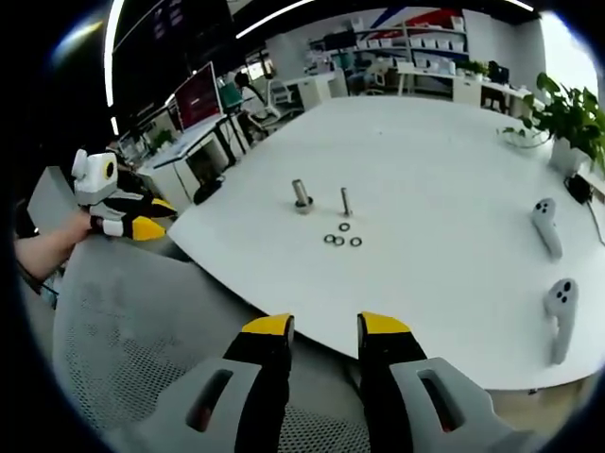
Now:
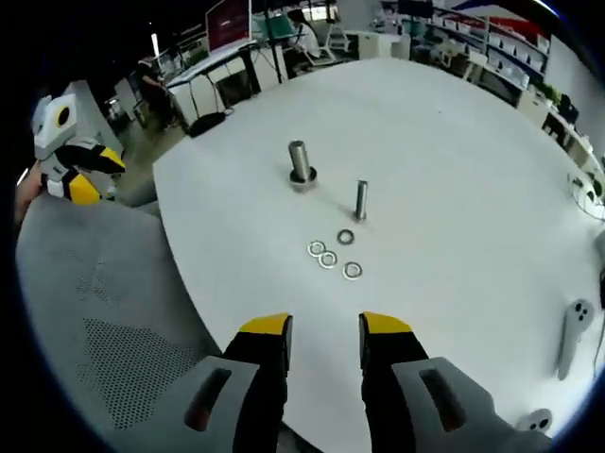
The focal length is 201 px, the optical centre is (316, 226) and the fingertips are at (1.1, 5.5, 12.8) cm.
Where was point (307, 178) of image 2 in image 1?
[307, 203]
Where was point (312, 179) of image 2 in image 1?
[310, 203]
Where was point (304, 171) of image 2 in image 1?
[305, 198]
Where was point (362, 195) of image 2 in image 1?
[346, 198]
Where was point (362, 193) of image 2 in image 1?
[345, 196]
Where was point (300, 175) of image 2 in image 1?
[302, 201]
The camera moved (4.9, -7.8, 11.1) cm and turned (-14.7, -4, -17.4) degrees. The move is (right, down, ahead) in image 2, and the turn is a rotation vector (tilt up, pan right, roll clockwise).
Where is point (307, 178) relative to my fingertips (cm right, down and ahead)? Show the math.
Same point in image 1: (307, 203)
Lens distortion: small
With the camera's turn undone = (307, 203) rotated by (14.7, 4, 17.4) degrees = (337, 149)
Disparity in x = 337 − 307 = 30 px
Pixels from centre = 337 − 316 = 21 px
Depth = (focal length × move right − pixels from centre × move ahead) ÷ disparity = (201 × 4.9 − 21 × 11.1) ÷ 30 = (984.9 − 233.1) ÷ 30 = 751.8 ÷ 30 = 25.1 cm
Right of the camera ≈ -1.1 cm
Down from the camera ≈ -6.2 cm
Offset = (right, down, depth) − fingertips = (-1.1, -6.2, 25.1) − (1.1, 5.5, 12.8) = (-2.2, -11.7, 12.3) cm
Would the fingertips close on that exact spot? no
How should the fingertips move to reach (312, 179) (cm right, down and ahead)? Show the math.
Same point in image 1: (310, 203)
Lens distortion: small
With the camera's turn undone = (310, 203) rotated by (14.7, 4, 17.4) degrees = (340, 150)
Disparity in y = 150 − 179 = -29 px
Pixels from centre = 150 − 226 = -76 px
Depth = (focal length × move down − pixels from centre × move ahead) ÷ disparity = (201 × (-7.8) − (-76) × 11.1) ÷ (-29) = (-1567.8 − (-843.6)) ÷ (-29) = -724.2 ÷ (-29) = 25.0 cm
Right of the camera ≈ -0.5 cm
Down from the camera ≈ -6.0 cm
Offset = (right, down, depth) − fingertips = (-0.5, -6.0, 25.0) − (1.1, 5.5, 12.8) = (-1.6, -11.5, 12.2) cm
Would the fingertips close on that exact spot? no
